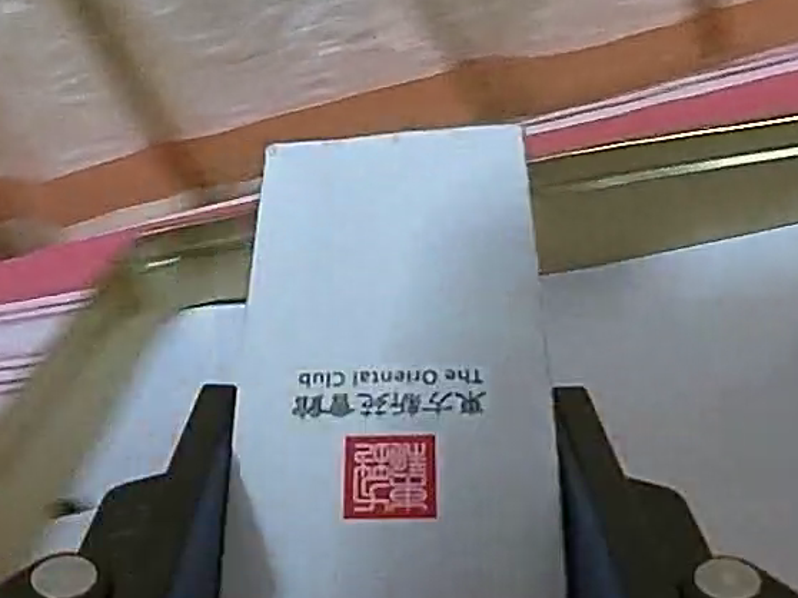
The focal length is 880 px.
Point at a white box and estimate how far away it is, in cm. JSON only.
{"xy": [396, 479], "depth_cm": 10.1}
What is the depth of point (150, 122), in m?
0.442
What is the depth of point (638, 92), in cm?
39.3
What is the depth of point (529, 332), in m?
0.112
